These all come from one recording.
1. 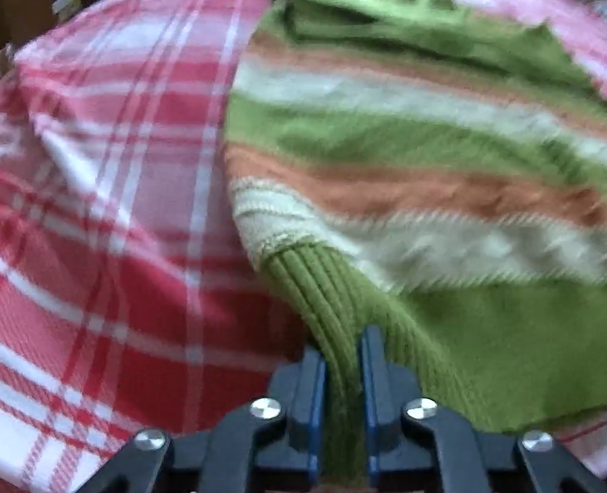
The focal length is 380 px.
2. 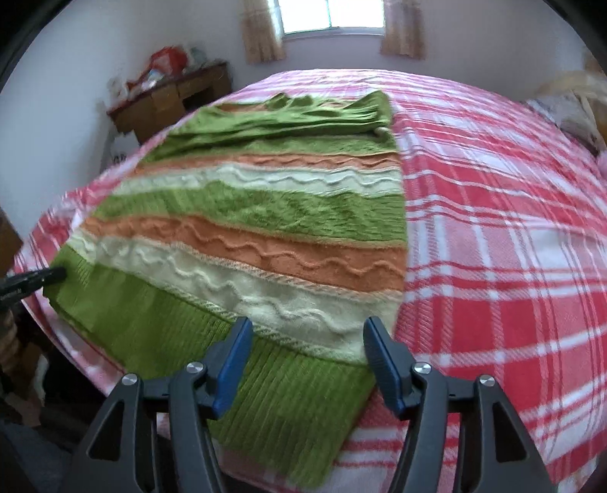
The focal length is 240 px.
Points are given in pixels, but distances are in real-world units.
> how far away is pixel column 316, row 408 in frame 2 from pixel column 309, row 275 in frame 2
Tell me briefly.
My estimate is 7.9 centimetres.
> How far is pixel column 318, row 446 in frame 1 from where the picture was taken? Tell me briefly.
Looks like 7.2 centimetres.
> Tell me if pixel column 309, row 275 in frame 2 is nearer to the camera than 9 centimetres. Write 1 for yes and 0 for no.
0
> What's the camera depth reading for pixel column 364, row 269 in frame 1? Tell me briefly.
Maybe 15.2 centimetres.
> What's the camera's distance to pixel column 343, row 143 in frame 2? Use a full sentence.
The camera is 25.1 centimetres from pixel column 343, row 143 in frame 2.
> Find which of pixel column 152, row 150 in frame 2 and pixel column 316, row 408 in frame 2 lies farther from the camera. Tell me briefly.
It would be pixel column 152, row 150 in frame 2.
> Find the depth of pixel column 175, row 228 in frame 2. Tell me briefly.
The depth is 19.1 centimetres.
